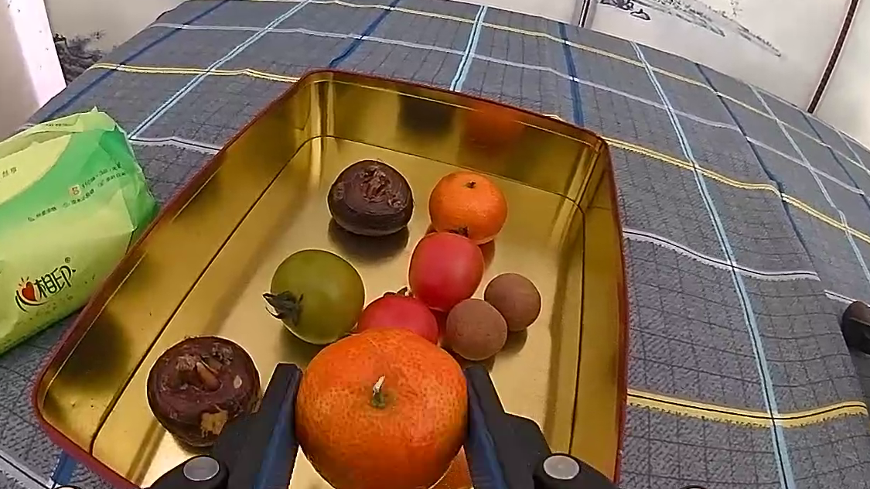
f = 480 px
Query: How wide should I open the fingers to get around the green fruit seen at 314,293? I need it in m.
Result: Around 0.036 m, I'd say.
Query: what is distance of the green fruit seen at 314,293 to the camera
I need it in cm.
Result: 17.5 cm, roughly.
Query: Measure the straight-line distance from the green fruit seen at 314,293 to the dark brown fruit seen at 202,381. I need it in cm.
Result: My estimate is 5.2 cm.
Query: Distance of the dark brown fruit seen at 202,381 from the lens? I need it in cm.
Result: Around 14.9 cm.
